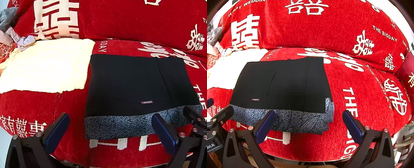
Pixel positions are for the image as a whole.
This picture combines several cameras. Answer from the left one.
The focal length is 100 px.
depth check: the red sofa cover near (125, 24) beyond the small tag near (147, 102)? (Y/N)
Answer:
Y
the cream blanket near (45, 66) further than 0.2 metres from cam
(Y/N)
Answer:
Y
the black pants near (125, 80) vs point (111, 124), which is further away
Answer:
The black pants near (125, 80), by depth.
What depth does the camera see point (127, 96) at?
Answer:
17.7 centimetres or so.
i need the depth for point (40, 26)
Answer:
The camera is 42.3 centimetres from point (40, 26).
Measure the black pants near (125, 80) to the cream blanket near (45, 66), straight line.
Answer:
30.5 centimetres or so.
